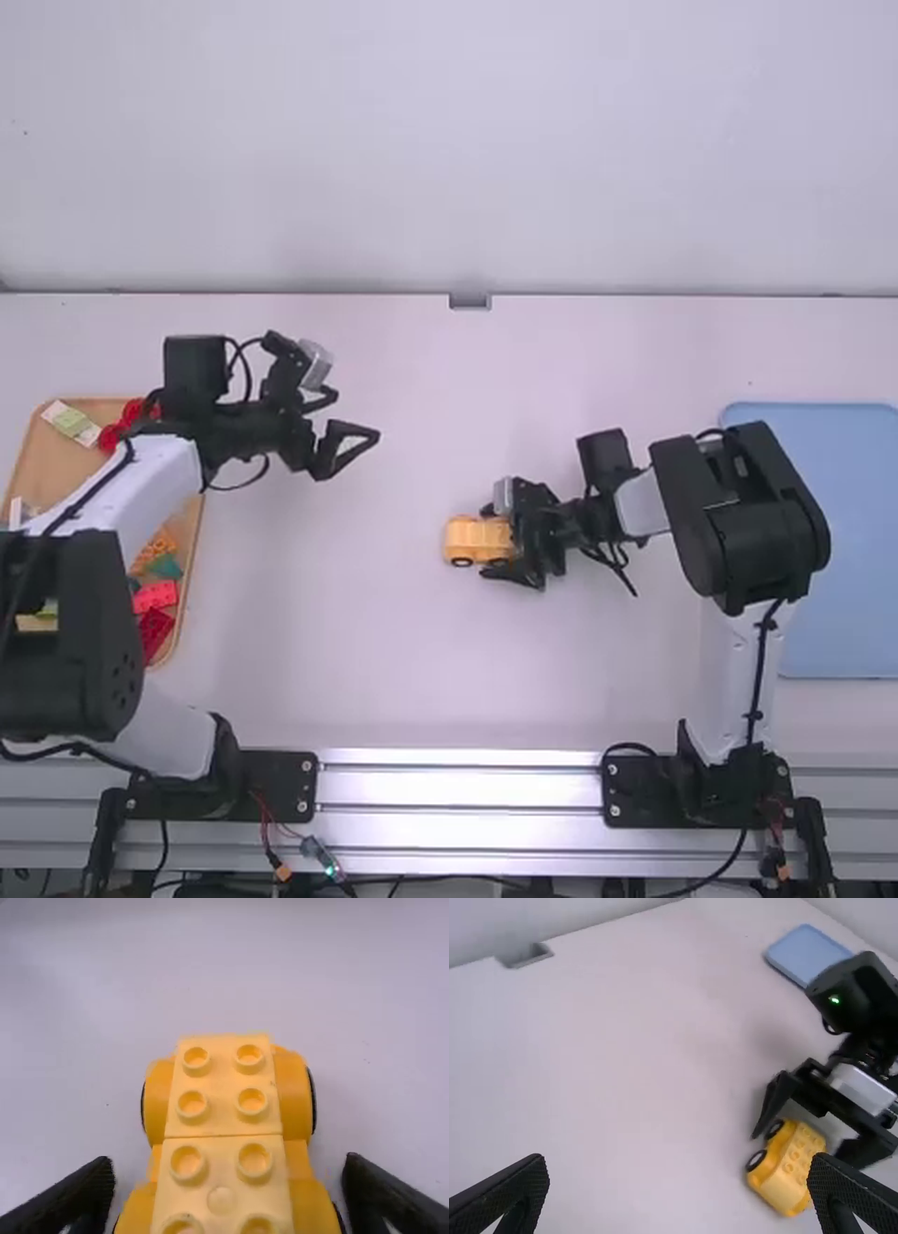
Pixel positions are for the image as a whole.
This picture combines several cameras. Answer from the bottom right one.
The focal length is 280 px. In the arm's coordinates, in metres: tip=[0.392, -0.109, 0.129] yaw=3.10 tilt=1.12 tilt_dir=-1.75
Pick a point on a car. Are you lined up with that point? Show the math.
Car: pixel (787, 1168)
Going straight down, the gripper lands at: (629, 1227)
Offset right in the image ≈ 0.136 m
Offset up in the image ≈ 0.047 m
Image right, in the arm's axes = (cos(yaw), sin(yaw)) = (cos(3.10), sin(3.10)) = (-0.999, 0.042)
Image up, in the arm's axes = (-sin(yaw), cos(yaw)) = (-0.042, -0.999)
Move = offset right × image right + offset up × image up = 0.136 × (-0.999, 0.042) + 0.047 × (-0.042, -0.999) = (-0.138, -0.041) m
New position = tip + move = (0.392, -0.109) + (-0.138, -0.041) = (0.254, -0.150) m
Distance to move = √((-0.138)² + (-0.041)²) = 0.144 m
Lined up (within 0.02 m)? 0.144 ≥ 0.02, so no
